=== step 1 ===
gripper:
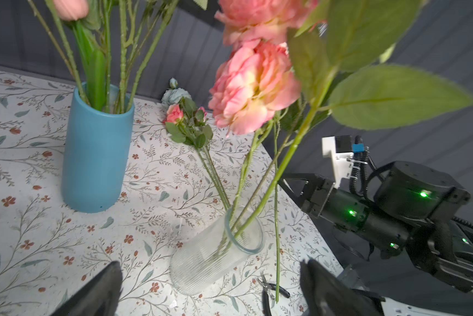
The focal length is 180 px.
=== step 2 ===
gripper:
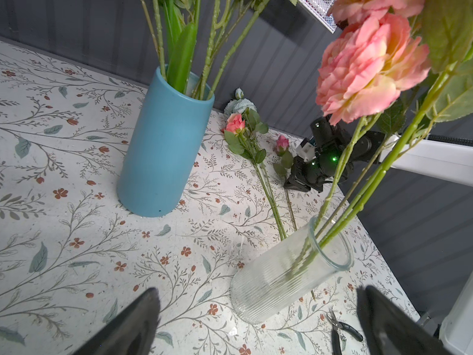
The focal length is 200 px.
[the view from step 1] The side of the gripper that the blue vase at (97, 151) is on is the left.
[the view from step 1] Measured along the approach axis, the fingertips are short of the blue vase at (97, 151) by 17.6 cm.
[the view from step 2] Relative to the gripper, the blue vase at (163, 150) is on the left.
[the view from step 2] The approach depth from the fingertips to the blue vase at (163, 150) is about 18.9 cm.
